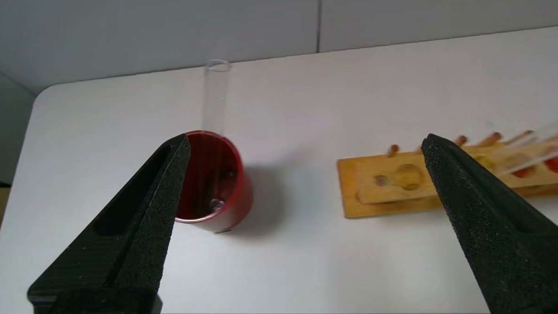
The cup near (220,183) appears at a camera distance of 344 mm.
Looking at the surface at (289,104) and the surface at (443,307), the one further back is the surface at (289,104).
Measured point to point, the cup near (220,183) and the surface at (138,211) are 264 mm apart.
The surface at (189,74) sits 411 mm from the camera.
